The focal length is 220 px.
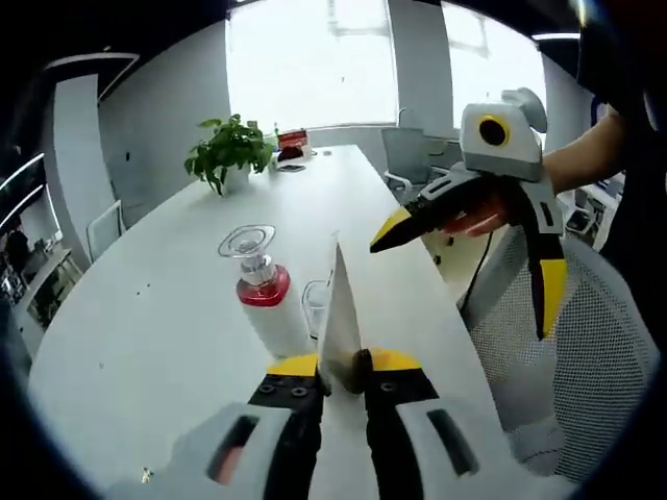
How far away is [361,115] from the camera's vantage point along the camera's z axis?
2041 mm

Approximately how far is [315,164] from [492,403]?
1.206 m

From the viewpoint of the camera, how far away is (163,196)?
7.278 feet

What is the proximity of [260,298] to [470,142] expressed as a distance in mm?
215

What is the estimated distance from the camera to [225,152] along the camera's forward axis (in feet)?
2.316

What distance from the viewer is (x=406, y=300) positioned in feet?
0.988

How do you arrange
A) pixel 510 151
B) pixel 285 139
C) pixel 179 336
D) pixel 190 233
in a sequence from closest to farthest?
pixel 510 151 < pixel 179 336 < pixel 190 233 < pixel 285 139

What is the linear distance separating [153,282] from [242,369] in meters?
0.343

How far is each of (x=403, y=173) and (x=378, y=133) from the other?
85.6 centimetres

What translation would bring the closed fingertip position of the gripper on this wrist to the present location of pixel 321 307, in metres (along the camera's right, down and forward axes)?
(-0.009, -0.010, 0.026)

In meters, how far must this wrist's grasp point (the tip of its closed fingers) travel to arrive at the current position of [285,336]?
0.072

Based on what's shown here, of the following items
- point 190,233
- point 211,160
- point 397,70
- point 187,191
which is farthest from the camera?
point 397,70

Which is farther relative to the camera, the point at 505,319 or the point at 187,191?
the point at 187,191

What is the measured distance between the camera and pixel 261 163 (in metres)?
0.876

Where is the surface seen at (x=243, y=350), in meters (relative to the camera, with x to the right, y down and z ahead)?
(-0.124, 0.132, 0.247)

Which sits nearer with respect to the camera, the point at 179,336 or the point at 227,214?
the point at 179,336

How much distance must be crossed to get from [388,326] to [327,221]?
0.320 meters

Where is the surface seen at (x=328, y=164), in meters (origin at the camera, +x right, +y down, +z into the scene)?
(-0.049, -0.444, 1.090)

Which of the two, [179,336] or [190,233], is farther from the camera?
[190,233]

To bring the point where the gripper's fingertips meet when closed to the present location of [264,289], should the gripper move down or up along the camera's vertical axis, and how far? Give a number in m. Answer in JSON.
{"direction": "up", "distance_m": 0.021}

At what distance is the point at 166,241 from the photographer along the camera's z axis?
1.746 feet

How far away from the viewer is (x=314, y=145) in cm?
217.7

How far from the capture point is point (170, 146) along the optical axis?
1.900 metres

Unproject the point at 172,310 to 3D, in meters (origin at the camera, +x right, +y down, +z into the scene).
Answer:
(-0.296, 0.110, 0.300)

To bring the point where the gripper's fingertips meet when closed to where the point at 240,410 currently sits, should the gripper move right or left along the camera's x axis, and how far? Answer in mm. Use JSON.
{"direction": "left", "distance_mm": 29}

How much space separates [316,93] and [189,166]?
1.783 m

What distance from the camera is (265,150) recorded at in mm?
840
